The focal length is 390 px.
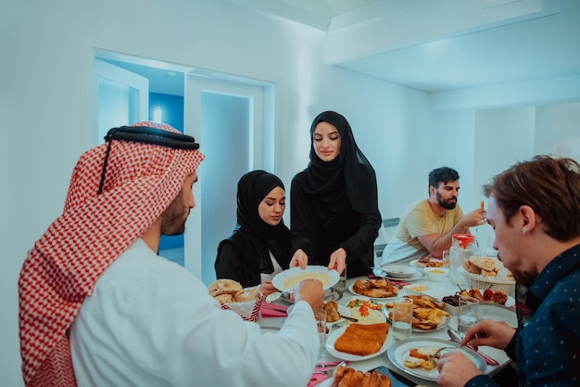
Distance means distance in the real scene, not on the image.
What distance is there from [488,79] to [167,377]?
5437mm

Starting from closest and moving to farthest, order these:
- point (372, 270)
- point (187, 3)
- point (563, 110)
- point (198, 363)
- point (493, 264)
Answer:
point (198, 363), point (493, 264), point (372, 270), point (187, 3), point (563, 110)

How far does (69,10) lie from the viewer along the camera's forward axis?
262 centimetres

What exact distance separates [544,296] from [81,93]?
2.87 metres

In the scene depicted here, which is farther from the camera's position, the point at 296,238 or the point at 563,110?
the point at 563,110

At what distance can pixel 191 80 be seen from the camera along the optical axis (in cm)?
348

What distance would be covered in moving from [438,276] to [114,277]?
1907mm

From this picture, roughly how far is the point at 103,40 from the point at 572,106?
6.29 metres

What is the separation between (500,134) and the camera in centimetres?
641

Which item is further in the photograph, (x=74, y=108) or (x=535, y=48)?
(x=535, y=48)

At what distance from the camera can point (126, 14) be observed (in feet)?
9.40

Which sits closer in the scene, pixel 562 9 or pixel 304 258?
pixel 304 258

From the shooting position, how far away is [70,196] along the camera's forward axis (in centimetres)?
100

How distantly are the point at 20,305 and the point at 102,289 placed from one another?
8.5 inches

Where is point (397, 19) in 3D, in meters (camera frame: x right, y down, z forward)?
(1.01, -1.64, 3.67)

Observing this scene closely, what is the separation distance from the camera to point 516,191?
1104 millimetres

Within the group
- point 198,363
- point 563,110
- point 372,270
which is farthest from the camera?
point 563,110

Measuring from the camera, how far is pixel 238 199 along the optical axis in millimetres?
2656

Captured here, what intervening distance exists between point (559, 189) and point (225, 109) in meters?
3.23

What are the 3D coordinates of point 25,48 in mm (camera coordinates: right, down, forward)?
(-1676, -916, 2461)

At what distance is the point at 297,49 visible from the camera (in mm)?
4094

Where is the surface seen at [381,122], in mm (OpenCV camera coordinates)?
(1232, -951, 5242)

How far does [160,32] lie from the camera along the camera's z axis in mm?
3059
